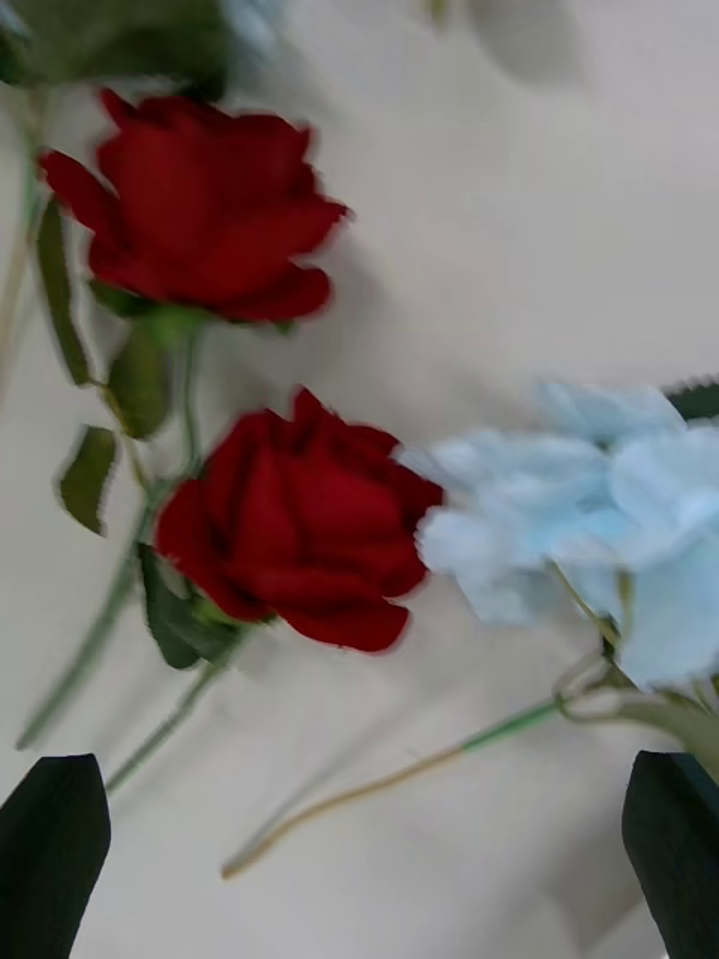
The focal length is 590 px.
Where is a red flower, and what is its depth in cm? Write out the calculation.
Position in the image: (232, 218)
Opposite edges: (47, 176), (328, 232)
Size in the image = sqrt((328 - 47)**2 + (232 - 176)**2) = 287 px
Actual size ~ 8.5 cm
Depth = focal length * actual size / size in the image = 590 * 8.5 / 287 = 17.5 cm
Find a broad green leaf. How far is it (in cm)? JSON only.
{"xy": [104, 444], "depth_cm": 23.7}
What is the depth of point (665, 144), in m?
0.188
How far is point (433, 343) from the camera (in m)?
0.217
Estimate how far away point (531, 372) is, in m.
0.210
